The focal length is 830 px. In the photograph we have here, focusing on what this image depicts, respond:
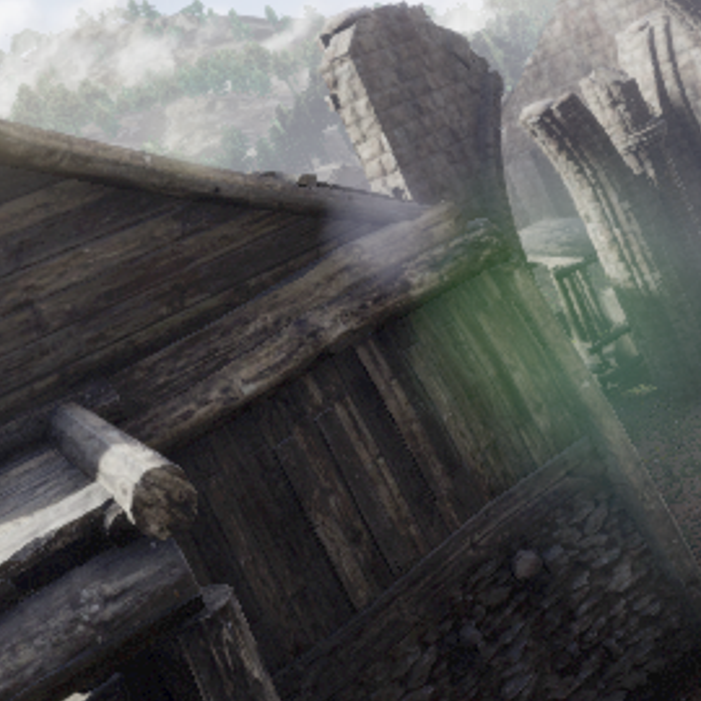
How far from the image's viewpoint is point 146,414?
24.4 ft

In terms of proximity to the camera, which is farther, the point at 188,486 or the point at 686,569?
the point at 686,569

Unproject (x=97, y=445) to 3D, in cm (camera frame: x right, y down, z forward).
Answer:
(-178, 62, 590)

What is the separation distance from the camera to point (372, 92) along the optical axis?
12.0 m

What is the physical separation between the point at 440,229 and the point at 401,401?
73.9 inches

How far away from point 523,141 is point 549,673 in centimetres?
2330

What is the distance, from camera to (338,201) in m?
8.30

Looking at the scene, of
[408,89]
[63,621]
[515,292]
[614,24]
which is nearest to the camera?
[63,621]

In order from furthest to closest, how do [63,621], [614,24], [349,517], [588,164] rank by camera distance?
[614,24]
[588,164]
[349,517]
[63,621]

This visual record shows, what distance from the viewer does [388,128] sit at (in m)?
12.1

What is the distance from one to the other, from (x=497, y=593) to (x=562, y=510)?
111 centimetres

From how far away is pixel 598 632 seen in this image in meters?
9.35

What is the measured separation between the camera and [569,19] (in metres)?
25.4

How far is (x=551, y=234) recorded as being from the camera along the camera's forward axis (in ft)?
68.1

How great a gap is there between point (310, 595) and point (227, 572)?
808 mm

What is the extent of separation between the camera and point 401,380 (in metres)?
8.54

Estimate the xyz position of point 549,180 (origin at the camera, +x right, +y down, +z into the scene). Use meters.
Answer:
(6.92, -6.15, 29.44)

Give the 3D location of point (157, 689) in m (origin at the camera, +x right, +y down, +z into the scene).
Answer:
(-1.62, 2.65, 7.37)

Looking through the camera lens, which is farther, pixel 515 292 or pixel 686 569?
pixel 686 569

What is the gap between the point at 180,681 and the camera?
23.6ft

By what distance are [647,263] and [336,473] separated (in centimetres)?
1017

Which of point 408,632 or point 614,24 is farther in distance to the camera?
point 614,24

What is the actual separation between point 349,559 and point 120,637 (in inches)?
129
